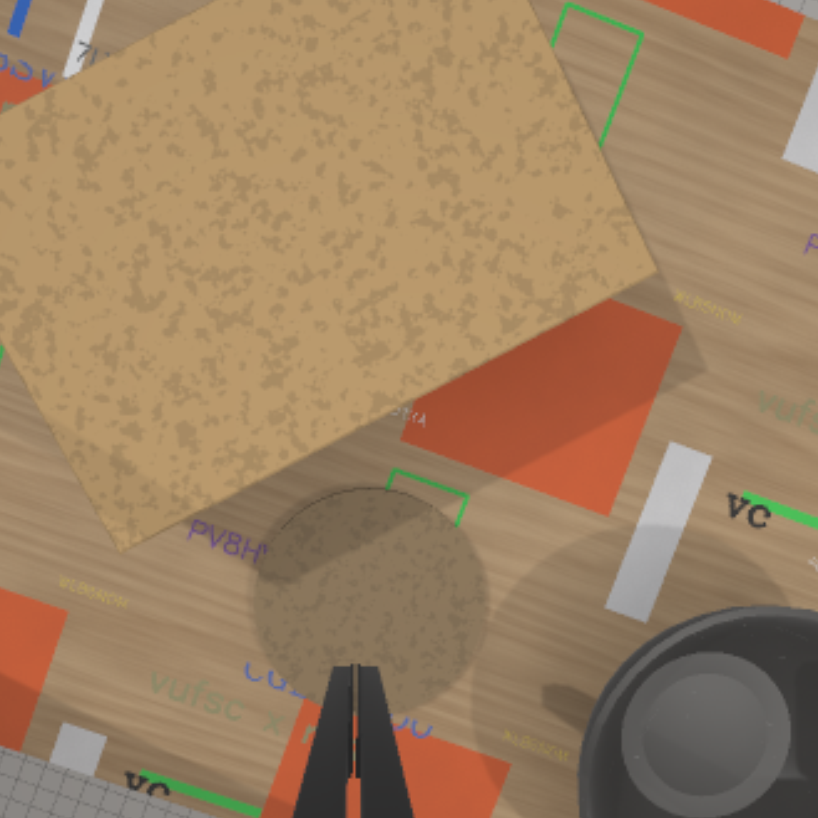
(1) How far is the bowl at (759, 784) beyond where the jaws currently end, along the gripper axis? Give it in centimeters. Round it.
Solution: I'd say 11 cm.
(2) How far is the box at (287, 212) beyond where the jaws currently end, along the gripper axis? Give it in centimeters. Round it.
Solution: I'd say 4 cm.
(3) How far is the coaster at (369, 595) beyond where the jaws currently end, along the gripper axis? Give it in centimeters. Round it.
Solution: I'd say 10 cm.
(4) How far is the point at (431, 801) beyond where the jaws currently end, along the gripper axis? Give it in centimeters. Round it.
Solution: I'd say 11 cm.
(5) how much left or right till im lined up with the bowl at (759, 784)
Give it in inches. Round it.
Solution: 6 in to the right or so.
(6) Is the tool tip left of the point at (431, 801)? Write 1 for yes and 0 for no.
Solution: 1
